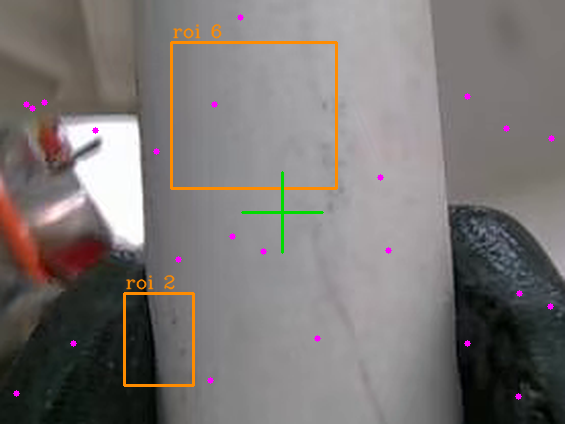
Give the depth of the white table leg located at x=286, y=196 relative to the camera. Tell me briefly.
Somewhere near 0.071 meters.
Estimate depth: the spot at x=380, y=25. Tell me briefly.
Looks like 0.073 meters.
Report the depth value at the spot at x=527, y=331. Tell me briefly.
Roughly 0.069 meters.
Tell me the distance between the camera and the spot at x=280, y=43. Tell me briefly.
0.071 meters from the camera.
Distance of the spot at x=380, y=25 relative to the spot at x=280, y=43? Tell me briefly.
~0.009 meters
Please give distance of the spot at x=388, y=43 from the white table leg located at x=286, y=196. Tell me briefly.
Close to 0.017 meters.
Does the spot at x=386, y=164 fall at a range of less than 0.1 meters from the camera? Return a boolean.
True
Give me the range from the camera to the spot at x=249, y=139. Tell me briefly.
0.071 meters from the camera.
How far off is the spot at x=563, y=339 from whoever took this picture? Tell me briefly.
Roughly 0.068 meters from the viewpoint.
